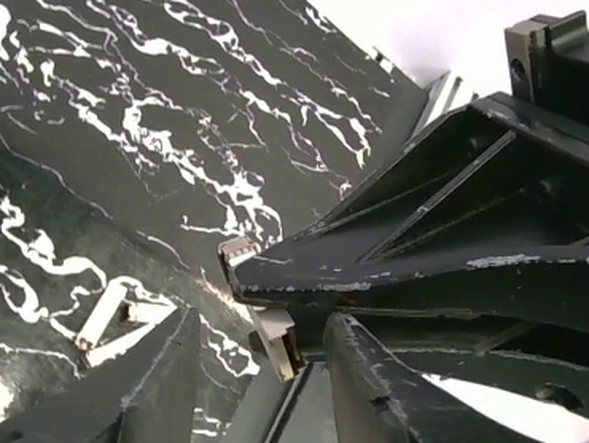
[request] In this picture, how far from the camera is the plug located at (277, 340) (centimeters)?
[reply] 15.1 centimeters.
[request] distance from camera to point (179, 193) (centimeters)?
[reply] 53.6 centimeters.
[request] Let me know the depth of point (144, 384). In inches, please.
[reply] 3.8 inches.
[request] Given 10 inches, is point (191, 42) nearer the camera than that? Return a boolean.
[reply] False
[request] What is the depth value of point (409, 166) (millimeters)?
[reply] 168 millimeters.
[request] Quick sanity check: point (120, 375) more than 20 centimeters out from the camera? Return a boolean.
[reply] False
